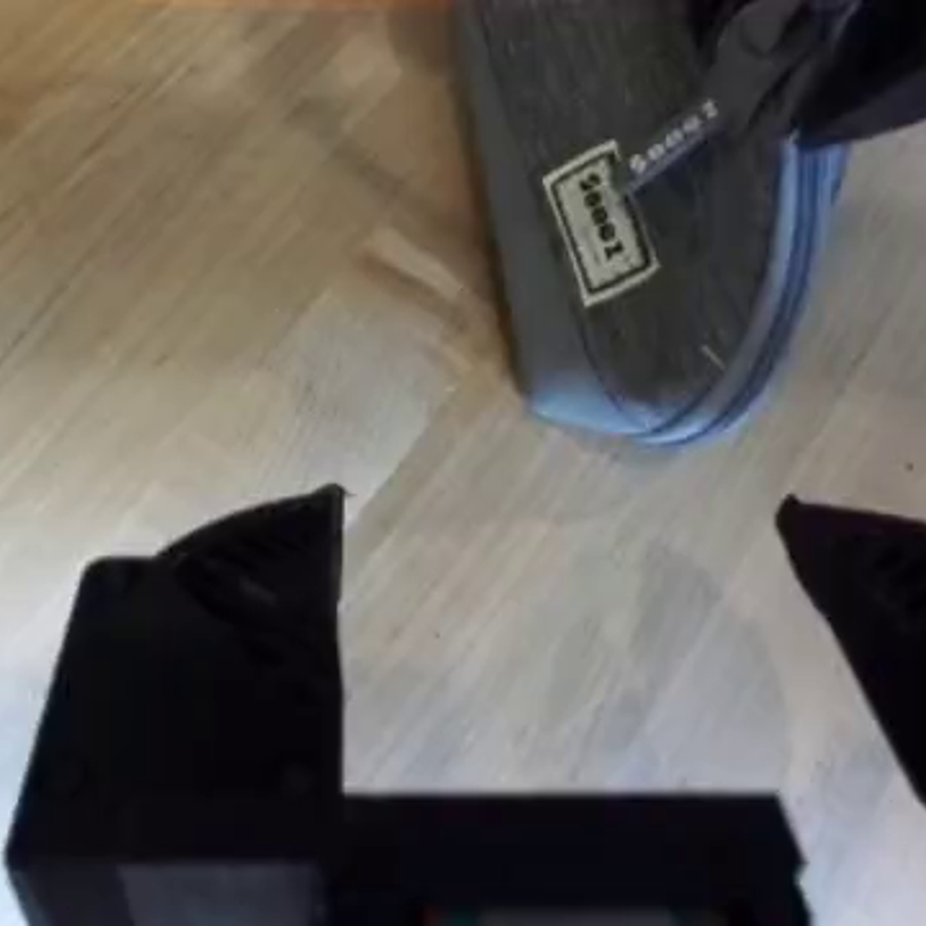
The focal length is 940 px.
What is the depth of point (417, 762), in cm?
23.0
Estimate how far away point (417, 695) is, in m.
0.234
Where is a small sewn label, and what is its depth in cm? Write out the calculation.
Position in the image: (600, 227)
Endpoints: (577, 157), (623, 291)
Apparent size = sqrt((623 - 577)^2 + (291 - 157)^2) = 142 px
Physical size ≈ 3.8 cm
Depth = focal length * physical size / apparent size = 940 * 3.8 / 142 = 25.2 cm
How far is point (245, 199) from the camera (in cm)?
26.3
